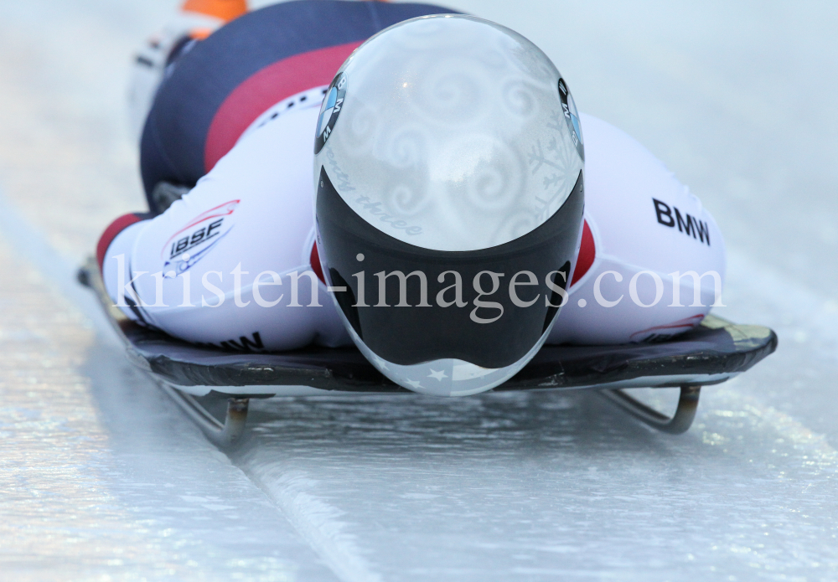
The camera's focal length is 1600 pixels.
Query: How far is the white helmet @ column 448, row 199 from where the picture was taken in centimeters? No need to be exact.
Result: 131 cm.
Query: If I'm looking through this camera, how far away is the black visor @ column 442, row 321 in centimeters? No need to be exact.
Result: 136 cm.
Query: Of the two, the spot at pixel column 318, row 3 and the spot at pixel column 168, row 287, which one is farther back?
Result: The spot at pixel column 318, row 3.
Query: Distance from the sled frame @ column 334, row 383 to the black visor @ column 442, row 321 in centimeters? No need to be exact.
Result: 15 cm.
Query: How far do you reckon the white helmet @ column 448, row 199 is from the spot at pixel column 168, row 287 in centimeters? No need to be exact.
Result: 38 cm.
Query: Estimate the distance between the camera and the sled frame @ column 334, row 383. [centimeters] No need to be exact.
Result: 145 cm.
